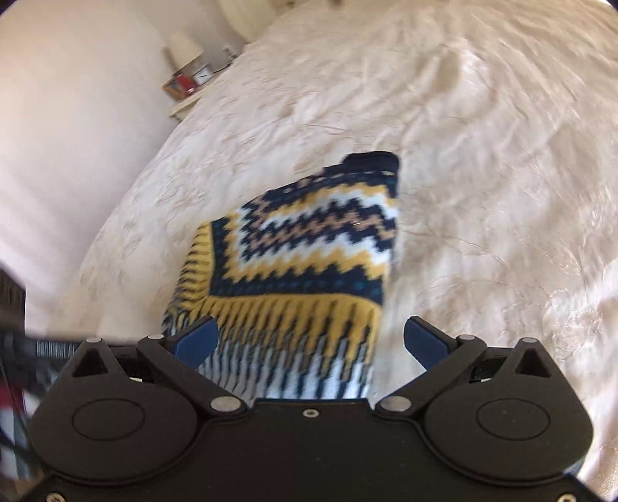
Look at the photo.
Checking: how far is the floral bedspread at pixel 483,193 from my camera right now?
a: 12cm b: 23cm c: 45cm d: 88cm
b
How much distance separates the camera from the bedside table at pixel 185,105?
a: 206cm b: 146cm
b
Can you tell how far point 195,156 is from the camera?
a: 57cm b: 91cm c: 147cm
a
